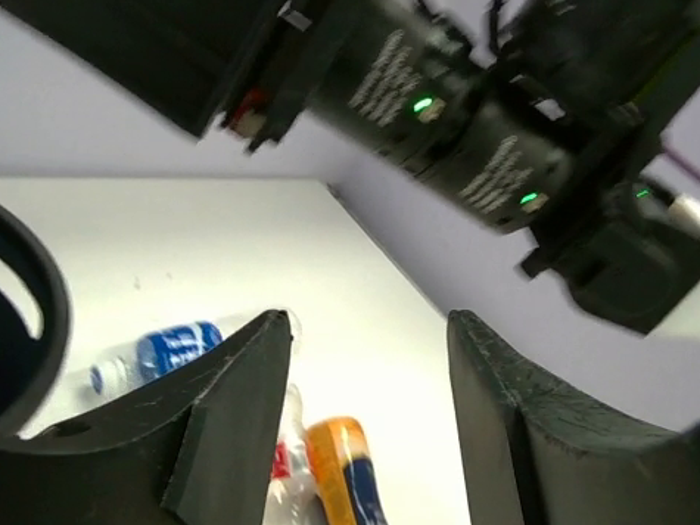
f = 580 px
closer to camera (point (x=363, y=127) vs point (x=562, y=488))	Point (x=562, y=488)
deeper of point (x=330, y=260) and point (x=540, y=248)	Point (x=330, y=260)
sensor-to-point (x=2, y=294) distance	12 inches
